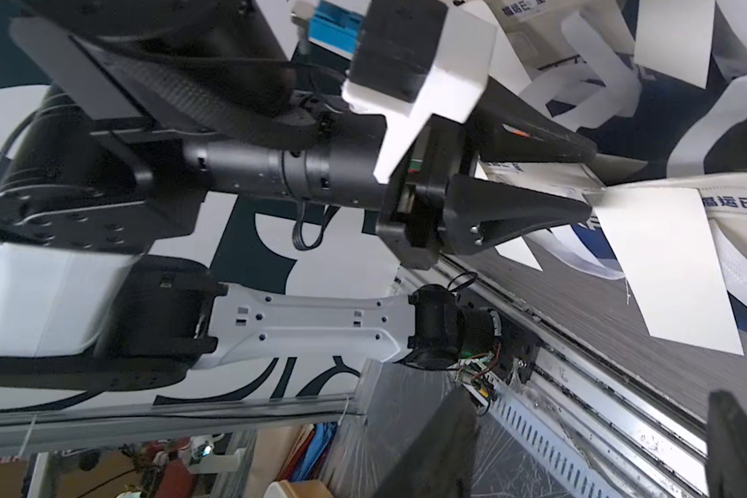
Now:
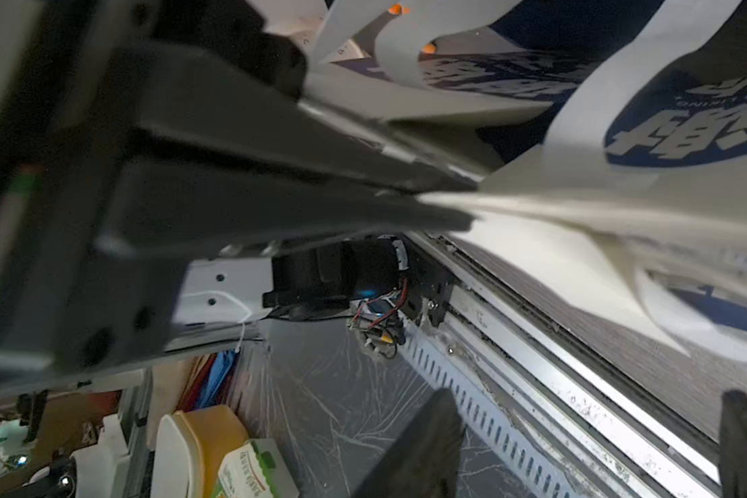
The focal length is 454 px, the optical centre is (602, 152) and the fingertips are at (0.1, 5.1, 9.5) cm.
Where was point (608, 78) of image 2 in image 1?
[698, 132]
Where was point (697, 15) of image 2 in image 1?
[741, 103]
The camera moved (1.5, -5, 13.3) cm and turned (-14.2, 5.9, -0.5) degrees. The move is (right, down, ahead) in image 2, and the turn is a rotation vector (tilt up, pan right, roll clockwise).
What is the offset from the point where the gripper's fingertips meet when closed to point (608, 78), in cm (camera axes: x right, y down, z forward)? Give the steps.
Same point in image 1: (698, 132)
Lens distortion: small, but non-square pixels can throw off triangulation
Depth ≈ 14.9 cm
Right of the camera = (x - centre x) × depth / focal length = (608 - 602) × 14.9 / 454 = 0.2 cm
Down from the camera = (y - centre y) × depth / focal length = (78 - 152) × 14.9 / 454 = -2.4 cm
Offset = (right, down, depth) - fingertips = (0.2, -2.4, 14.9) - (0.1, 5.1, 9.5) = (0.1, -7.5, 5.4) cm
Would the fingertips close on that exact spot? no
